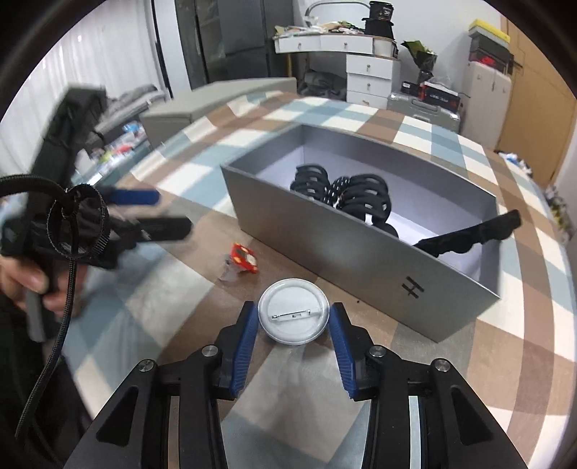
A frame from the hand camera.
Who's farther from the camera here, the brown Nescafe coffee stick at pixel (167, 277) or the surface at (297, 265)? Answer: not in frame
Please give distance of the surface at (246, 271) from the grey box at pixel (324, 249). Answer in mm. A rough figure will do. Just the number. Answer: 64
